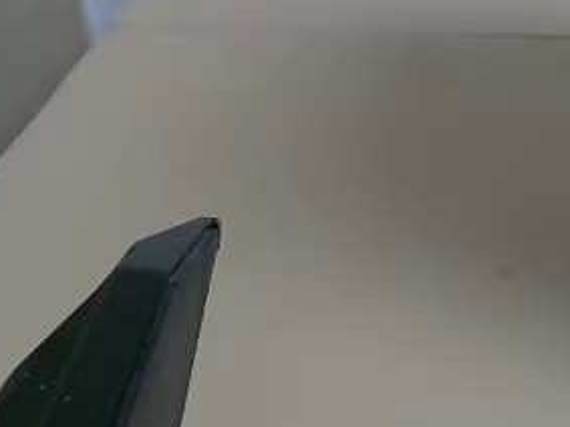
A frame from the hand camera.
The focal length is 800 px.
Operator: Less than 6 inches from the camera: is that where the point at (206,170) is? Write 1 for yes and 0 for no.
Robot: 0
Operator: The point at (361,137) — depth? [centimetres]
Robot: 31.0 centimetres
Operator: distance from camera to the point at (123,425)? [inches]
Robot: 2.8 inches
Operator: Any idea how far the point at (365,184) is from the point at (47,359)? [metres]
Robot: 0.220 metres
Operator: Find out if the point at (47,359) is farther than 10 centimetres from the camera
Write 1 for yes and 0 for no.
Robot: 0
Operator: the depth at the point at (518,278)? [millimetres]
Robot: 240 millimetres
